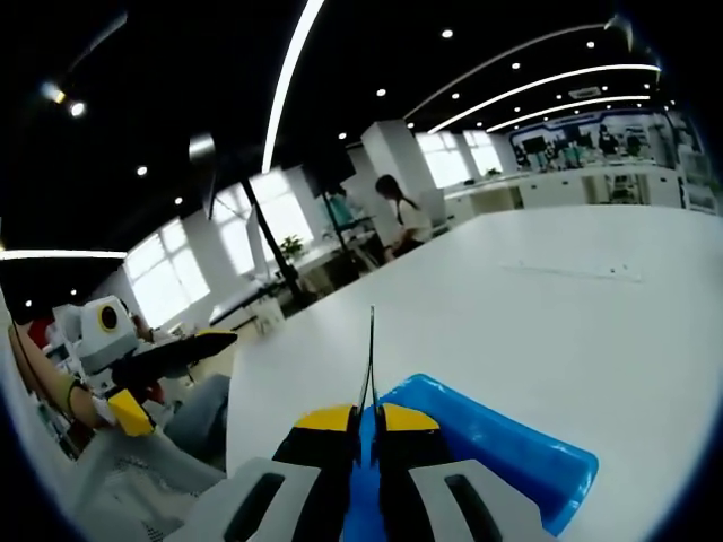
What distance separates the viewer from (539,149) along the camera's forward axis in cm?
322.1

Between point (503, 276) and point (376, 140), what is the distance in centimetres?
396.8

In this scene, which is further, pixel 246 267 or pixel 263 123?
pixel 246 267

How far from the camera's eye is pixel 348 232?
7.575 feet

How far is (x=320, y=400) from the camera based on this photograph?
11.36 inches

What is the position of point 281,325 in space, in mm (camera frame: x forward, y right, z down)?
(646, -236, 106)

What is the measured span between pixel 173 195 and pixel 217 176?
3.57m

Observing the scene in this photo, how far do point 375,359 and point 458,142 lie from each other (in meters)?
6.24

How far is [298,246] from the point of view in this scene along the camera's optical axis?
291.7 cm

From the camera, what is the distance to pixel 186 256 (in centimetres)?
325.8

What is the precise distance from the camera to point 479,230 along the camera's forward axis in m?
0.77

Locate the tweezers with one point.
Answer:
(369, 351)

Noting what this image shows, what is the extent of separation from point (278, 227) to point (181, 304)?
226.4 centimetres

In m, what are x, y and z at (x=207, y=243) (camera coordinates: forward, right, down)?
(3.402, -2.704, -0.779)

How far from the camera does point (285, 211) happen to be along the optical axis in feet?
12.90

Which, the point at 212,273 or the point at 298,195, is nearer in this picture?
the point at 212,273

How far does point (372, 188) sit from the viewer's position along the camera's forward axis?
4.29 m

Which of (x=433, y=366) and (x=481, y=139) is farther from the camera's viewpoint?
(x=481, y=139)
